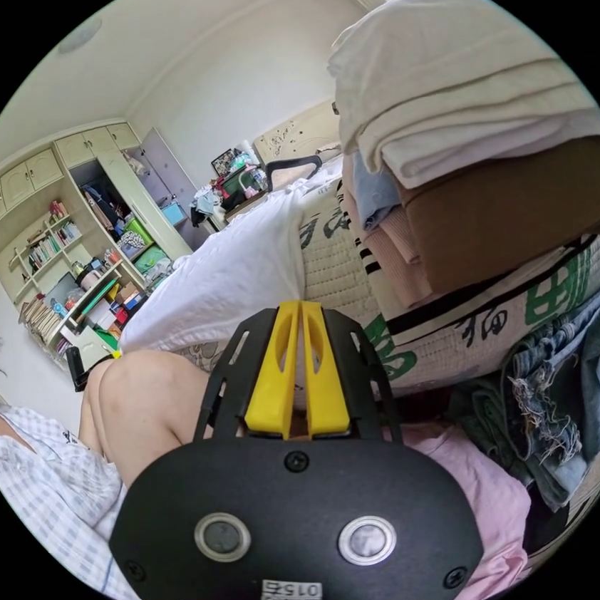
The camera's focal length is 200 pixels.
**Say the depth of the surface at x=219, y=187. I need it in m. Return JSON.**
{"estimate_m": 2.199}

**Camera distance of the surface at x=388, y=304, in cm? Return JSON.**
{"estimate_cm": 17.7}

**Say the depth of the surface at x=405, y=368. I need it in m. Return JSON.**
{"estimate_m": 0.208}

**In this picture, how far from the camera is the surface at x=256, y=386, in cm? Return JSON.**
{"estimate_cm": 7.0}

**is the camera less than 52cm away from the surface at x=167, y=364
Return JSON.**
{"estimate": true}

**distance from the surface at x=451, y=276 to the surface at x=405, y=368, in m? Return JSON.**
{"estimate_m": 0.133}

